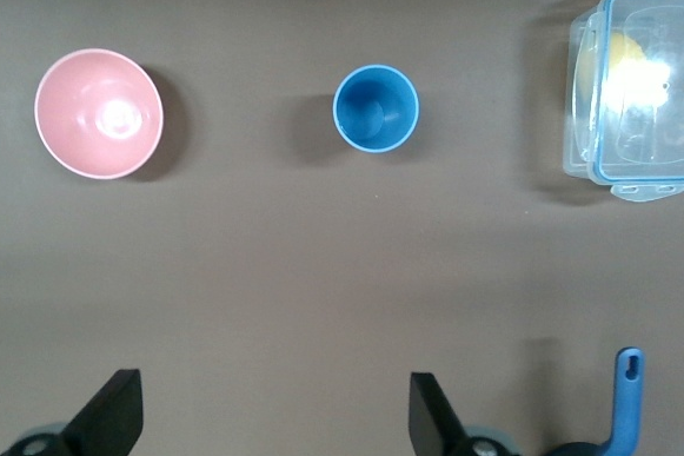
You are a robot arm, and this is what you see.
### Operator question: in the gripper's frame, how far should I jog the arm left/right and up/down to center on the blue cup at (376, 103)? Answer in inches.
right 3.6 inches and up 5.8 inches

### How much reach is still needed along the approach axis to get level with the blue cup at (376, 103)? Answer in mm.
about 388 millimeters

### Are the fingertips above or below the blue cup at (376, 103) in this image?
below

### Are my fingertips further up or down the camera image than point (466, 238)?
down

